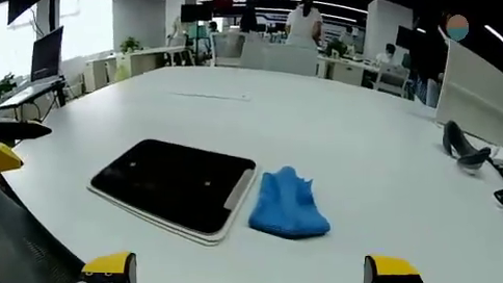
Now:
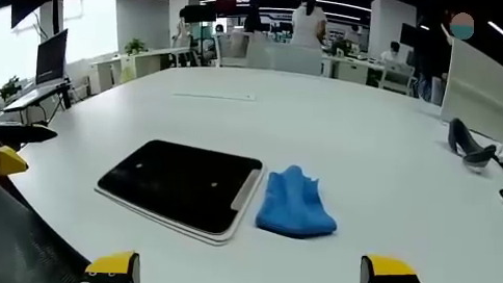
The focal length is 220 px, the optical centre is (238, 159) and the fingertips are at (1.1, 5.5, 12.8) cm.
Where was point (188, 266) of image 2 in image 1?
[181, 267]
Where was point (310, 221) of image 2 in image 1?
[303, 221]
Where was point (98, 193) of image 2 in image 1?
[90, 191]
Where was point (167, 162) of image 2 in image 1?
[161, 162]
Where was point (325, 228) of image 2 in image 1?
[319, 229]
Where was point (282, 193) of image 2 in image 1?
[275, 193]
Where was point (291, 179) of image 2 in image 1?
[284, 180]
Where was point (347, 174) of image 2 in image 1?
[341, 175]
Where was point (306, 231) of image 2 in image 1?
[299, 232]
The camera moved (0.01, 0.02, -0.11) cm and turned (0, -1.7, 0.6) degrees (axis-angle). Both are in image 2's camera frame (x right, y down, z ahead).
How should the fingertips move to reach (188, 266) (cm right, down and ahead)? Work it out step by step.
Same point in image 1: (181, 267)
Lens distortion: too large to triangulate
Depth ≈ 19.1 cm
Right of the camera ≈ -4.8 cm
Down from the camera ≈ 10.4 cm
Offset = (right, down, depth) − fingertips = (-4.8, 10.4, 19.1) − (1.1, 5.5, 12.8) = (-5.9, 4.9, 6.3) cm
Is that point where the fingertips would close? no
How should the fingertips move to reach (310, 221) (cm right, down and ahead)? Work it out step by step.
Same point in image 1: (303, 221)
Lens distortion: small
With the camera's turn undone = (303, 221) rotated by (0, 1.7, -0.6) degrees = (311, 221)
Shift in x = 311 − 310 = 1 px, too small to triangulate
Depth ≈ 22.1 cm
Right of the camera ≈ 7.8 cm
Down from the camera ≈ 6.6 cm
Offset = (right, down, depth) − fingertips = (7.8, 6.6, 22.1) − (1.1, 5.5, 12.8) = (6.7, 1.1, 9.3) cm
Is that point where the fingertips would close? no
